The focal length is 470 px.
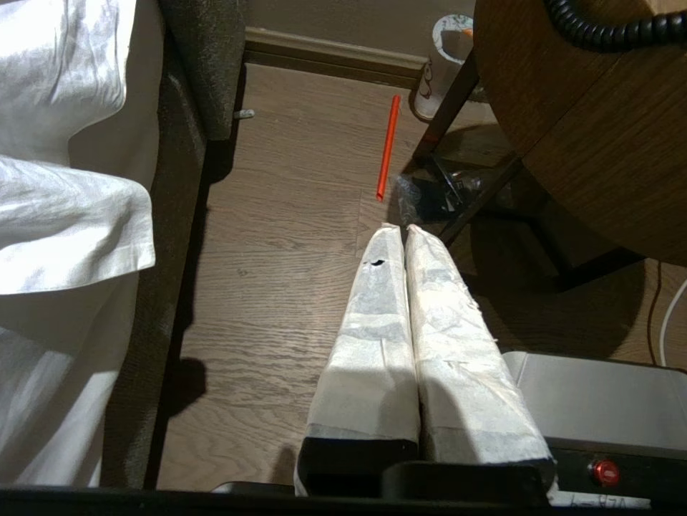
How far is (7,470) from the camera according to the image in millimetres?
286

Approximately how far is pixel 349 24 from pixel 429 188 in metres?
0.322

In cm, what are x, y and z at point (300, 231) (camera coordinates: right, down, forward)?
(-7.4, -4.7, 82.2)

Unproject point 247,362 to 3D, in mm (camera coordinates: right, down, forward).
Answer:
(-152, 168, 748)

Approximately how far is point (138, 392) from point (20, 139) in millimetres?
352

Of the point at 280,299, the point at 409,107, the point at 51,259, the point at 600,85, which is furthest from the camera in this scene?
the point at 409,107

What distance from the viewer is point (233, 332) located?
75.9 centimetres

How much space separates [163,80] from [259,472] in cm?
55.3

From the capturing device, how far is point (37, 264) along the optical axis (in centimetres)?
23.2

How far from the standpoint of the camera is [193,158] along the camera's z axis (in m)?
0.642

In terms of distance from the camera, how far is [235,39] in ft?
2.232

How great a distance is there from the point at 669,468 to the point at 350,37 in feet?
2.628

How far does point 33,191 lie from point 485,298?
29.25 inches

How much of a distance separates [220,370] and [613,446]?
55.0cm

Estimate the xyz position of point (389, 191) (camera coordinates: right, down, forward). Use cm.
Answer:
(8.7, -12.3, 86.6)

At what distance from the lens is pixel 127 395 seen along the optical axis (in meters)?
0.482

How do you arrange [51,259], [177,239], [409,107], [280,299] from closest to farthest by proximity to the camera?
1. [51,259]
2. [177,239]
3. [280,299]
4. [409,107]

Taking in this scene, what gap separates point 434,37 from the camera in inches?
29.59

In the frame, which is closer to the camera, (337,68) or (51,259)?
(51,259)

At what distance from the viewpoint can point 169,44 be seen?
0.505 m

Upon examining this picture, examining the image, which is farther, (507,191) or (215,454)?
(507,191)

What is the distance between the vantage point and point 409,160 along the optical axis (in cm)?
89.2

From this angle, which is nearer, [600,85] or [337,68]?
[600,85]
